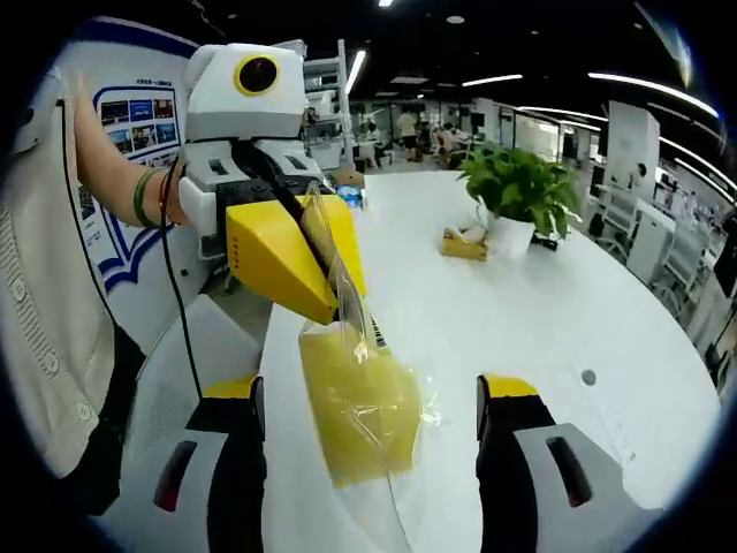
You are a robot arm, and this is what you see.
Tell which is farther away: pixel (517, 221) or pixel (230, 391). Pixel (517, 221)
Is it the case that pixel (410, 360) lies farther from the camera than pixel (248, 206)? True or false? True
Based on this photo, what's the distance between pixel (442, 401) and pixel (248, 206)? 0.371 metres
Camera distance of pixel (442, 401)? 0.327 metres
